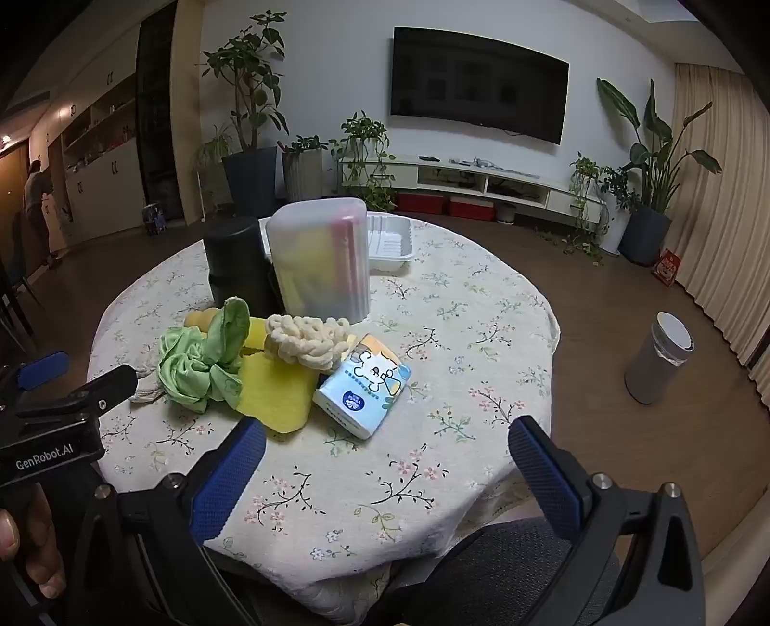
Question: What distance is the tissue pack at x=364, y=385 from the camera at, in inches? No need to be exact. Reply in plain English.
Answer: The tissue pack at x=364, y=385 appears at a camera distance of 9 in.

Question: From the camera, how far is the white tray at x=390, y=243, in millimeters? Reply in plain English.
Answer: The white tray at x=390, y=243 sits 505 mm from the camera.

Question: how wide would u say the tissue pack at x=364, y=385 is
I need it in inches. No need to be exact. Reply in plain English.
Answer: The physical width of the tissue pack at x=364, y=385 comes out to 2 in.

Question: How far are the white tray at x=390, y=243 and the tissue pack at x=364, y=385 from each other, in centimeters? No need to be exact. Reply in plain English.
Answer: From the white tray at x=390, y=243 to the tissue pack at x=364, y=385 it is 35 cm.

